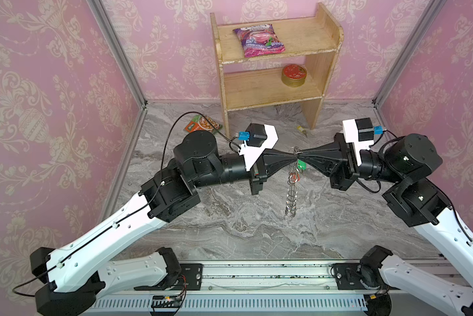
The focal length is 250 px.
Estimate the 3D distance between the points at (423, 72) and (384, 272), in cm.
75.7
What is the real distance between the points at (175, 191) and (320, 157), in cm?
27.7
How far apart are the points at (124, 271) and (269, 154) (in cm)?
40.6
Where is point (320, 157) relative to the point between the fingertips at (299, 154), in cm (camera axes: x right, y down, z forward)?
3.8, 0.4, -1.7
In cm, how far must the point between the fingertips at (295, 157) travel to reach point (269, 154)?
6.0
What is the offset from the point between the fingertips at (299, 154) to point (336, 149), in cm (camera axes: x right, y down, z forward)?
6.8, -1.1, -1.9
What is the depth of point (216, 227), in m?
0.845
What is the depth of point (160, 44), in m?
1.034
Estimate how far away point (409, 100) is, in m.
1.046
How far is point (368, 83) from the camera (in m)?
1.187
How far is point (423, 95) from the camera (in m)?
0.969
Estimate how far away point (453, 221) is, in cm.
43.1
